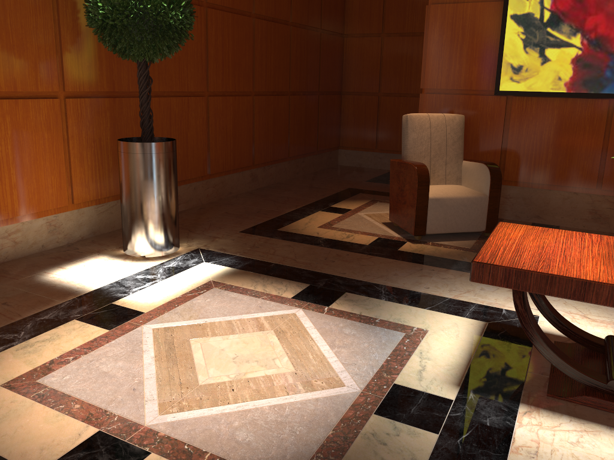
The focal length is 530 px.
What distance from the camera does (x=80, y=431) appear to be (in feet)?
5.99

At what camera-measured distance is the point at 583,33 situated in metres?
4.31

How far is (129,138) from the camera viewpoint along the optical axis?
12.3 ft

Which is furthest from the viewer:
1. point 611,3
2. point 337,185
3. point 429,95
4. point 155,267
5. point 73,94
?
point 337,185

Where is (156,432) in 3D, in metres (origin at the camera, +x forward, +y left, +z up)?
(1.83, 0.52, -0.77)

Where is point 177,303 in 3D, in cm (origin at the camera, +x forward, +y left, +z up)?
(289, 71, -52)

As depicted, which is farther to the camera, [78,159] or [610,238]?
[78,159]

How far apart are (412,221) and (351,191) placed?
193 cm

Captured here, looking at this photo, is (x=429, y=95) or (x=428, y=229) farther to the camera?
(x=429, y=95)

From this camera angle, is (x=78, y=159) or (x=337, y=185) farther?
(x=337, y=185)

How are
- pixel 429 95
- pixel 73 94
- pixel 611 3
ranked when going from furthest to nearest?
pixel 429 95 → pixel 611 3 → pixel 73 94

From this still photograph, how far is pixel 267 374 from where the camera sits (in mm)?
2215

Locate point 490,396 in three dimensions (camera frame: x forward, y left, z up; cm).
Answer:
(209, -72, -74)

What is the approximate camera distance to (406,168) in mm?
4254

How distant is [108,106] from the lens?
4.02 meters

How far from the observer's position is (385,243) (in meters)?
4.10

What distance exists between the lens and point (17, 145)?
134 inches

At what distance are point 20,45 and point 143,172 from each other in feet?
3.55

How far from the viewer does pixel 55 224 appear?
378cm

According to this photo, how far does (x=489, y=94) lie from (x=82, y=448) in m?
4.29

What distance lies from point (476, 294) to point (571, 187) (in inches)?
83.7

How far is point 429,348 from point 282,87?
14.5ft

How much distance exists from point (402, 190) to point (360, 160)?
141 inches
